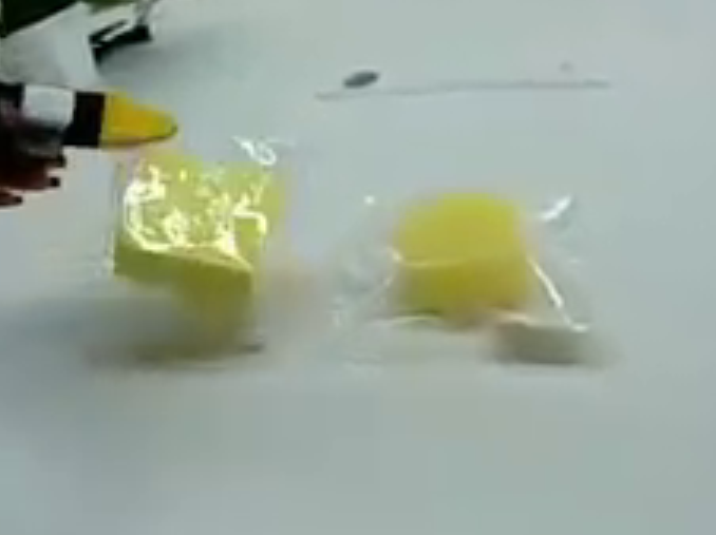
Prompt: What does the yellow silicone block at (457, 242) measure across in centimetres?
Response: roughly 7.4 centimeters

